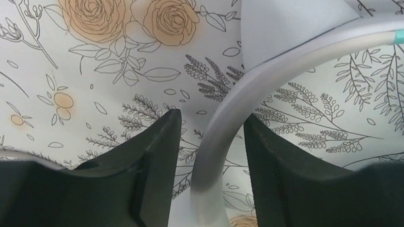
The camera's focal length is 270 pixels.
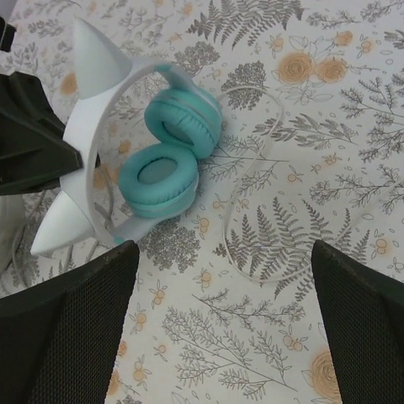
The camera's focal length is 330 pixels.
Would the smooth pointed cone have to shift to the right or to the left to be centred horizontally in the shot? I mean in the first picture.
Left
